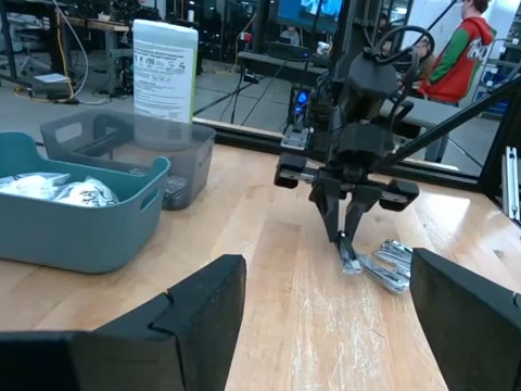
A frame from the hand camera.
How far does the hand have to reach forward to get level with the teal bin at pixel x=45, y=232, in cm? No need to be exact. Roughly 17 cm.
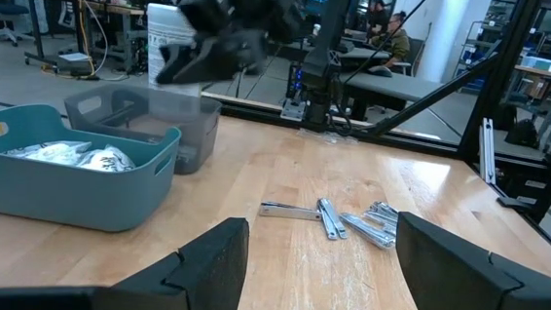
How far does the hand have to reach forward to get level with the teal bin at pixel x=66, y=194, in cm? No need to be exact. Roughly 17 cm.
